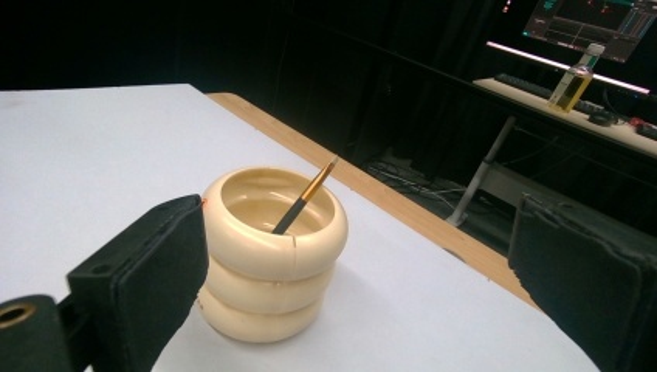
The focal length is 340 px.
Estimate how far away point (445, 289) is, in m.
0.35
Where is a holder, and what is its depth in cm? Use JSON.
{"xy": [271, 251], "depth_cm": 19.6}
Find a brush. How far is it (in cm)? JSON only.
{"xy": [304, 199], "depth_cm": 25.1}
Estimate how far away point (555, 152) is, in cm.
154.5
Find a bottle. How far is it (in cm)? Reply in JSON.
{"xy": [572, 82], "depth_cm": 104.6}
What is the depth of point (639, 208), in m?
1.44
